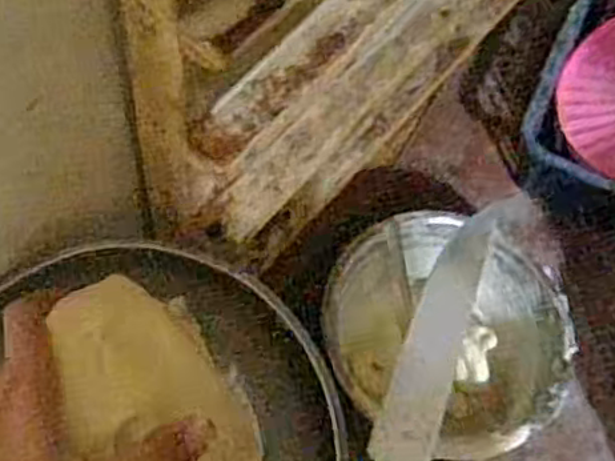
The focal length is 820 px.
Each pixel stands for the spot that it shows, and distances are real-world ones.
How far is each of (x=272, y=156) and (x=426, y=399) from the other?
21.6 cm

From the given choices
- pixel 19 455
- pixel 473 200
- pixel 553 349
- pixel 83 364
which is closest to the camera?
pixel 19 455

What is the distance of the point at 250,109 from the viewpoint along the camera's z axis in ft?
1.607

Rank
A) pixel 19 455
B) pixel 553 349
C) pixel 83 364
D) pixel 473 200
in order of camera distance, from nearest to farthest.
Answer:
1. pixel 19 455
2. pixel 83 364
3. pixel 553 349
4. pixel 473 200

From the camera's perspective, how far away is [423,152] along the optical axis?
0.847 metres

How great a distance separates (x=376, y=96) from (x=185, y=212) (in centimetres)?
18.7

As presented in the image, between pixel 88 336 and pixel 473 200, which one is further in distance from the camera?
pixel 473 200

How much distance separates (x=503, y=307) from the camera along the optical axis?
0.733 metres

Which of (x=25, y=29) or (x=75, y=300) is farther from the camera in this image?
(x=75, y=300)

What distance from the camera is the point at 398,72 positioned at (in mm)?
659

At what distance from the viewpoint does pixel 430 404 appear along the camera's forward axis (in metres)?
0.457

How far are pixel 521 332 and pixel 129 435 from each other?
402 mm

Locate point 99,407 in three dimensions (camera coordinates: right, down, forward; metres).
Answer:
(-0.103, 0.086, 0.412)

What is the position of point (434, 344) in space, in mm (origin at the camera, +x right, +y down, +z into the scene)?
(67, 60, 458)

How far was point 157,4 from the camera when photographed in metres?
0.385

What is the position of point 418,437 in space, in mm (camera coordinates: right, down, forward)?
(57, 107, 455)

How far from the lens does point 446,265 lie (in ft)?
1.507

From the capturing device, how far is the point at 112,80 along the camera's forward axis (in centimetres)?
46.5

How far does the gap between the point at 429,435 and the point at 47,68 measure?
27.7 centimetres

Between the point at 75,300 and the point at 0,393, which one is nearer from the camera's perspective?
the point at 0,393

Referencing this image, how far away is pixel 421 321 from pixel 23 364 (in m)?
0.208

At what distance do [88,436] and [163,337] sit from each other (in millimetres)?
71
